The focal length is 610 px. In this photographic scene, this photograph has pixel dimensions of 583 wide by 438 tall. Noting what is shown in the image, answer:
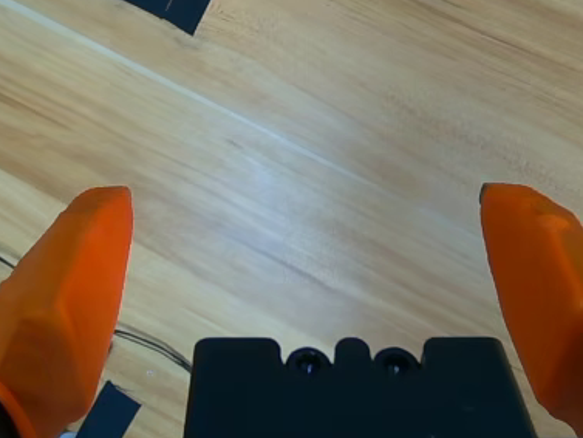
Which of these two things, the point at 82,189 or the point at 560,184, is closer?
the point at 560,184

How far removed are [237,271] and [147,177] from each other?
0.241 feet

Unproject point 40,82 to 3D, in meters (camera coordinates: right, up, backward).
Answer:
(-0.144, 0.078, -0.341)

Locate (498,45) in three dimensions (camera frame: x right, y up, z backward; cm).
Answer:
(10.8, 9.0, -31.0)

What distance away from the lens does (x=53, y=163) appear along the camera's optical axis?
346 mm

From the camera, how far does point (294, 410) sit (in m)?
0.076

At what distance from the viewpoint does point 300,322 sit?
0.343 metres

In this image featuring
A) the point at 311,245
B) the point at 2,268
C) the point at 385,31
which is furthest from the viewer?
the point at 2,268

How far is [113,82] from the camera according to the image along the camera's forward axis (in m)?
0.336

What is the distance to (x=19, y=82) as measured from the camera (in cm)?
34.2

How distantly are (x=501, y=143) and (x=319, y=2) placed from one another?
0.122 meters

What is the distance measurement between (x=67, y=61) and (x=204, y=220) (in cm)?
12.0

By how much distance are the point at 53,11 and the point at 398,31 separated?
19.4cm

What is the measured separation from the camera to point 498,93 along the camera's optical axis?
314 millimetres

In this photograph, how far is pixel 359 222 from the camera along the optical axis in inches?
13.05

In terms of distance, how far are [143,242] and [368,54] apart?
6.44 inches

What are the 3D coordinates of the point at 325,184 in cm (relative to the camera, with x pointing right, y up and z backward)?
(1.8, 1.9, -33.1)

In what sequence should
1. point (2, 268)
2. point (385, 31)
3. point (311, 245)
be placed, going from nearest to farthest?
1. point (385, 31)
2. point (311, 245)
3. point (2, 268)

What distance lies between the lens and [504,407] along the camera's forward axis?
76 millimetres

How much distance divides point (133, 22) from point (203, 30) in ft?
0.132

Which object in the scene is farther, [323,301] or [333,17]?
[323,301]

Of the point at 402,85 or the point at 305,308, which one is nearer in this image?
the point at 402,85

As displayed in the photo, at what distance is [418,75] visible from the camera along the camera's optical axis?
317mm
